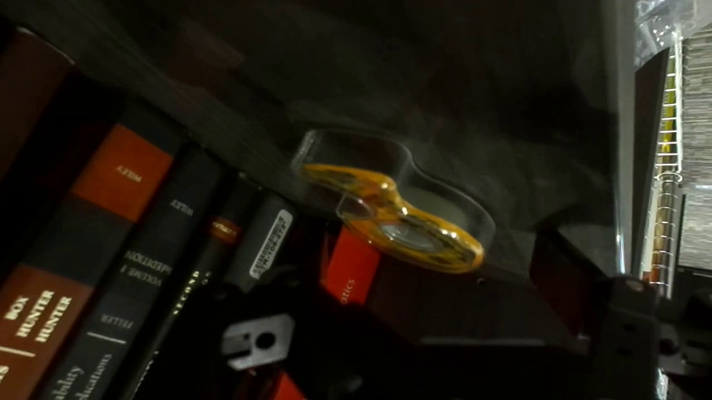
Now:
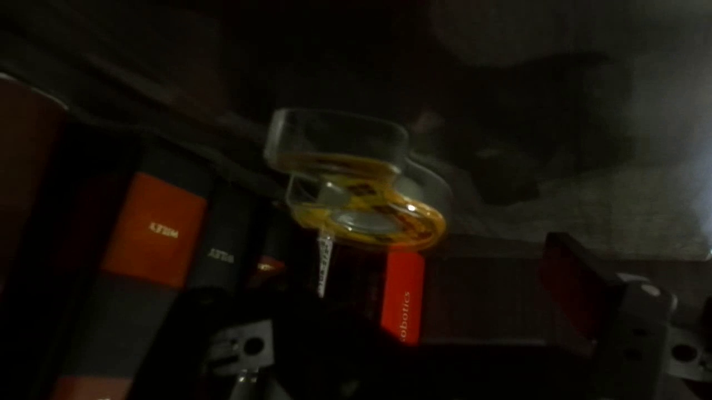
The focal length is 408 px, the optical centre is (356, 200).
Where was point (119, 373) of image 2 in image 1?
[66, 276]
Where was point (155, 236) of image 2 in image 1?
[120, 177]
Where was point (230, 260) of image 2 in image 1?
[189, 212]
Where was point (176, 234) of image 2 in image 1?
[138, 179]
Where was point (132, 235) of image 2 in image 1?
[100, 172]
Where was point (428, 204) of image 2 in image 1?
moved
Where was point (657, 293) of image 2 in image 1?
on the gripper
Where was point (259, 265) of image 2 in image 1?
[214, 223]
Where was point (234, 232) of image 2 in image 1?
[197, 190]
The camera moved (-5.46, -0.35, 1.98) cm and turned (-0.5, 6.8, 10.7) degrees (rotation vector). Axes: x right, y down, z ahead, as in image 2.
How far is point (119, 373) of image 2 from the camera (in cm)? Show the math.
Match in image 1: (66, 276)
Lens distortion: small
Corrected for the turn = (66, 276) rotated by (0.5, -6.8, -10.7) degrees = (9, 342)
Shift in x = 9 - 119 = -110 px
Pixels from centre = 9 - 356 = -347 px
Depth = (focal length * move right - pixels from centre * move ahead) / shift = (408 * (-5.46) - (-347) * 1.98) / (-110) = (-2227.68 - (-687.06)) / (-110) = -1540.62 / (-110) = 14.0 cm
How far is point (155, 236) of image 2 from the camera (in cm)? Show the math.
Match in image 1: (120, 177)
Lens distortion: small
Corrected for the turn = (120, 177) rotated by (0.5, -6.8, -10.7) degrees = (50, 224)
Shift in x = 50 - 155 = -105 px
Pixels from centre = 50 - 356 = -306 px
Depth = (focal length * move right - pixels from centre * move ahead) / shift = (408 * (-5.46) - (-306) * 1.98) / (-105) = (-2227.68 - (-605.88)) / (-105) = -1621.8 / (-105) = 15.4 cm
